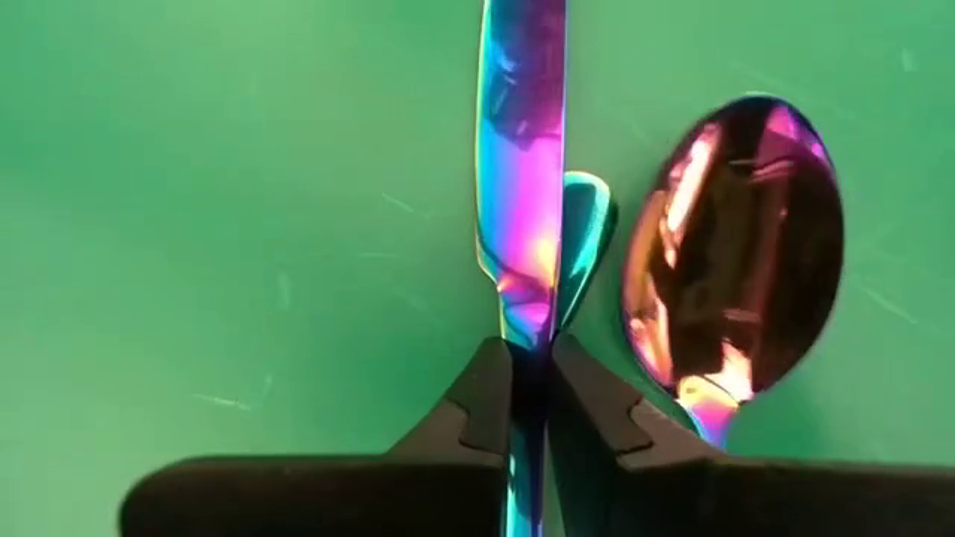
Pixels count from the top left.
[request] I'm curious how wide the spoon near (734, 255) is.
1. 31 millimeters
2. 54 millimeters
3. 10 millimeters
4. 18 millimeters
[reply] 2
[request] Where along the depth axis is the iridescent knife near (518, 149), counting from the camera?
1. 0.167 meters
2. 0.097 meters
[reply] 2
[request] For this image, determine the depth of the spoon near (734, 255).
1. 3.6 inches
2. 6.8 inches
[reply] 1
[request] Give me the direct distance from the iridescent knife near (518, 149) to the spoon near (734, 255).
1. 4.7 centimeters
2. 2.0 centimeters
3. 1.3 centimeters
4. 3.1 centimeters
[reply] 1
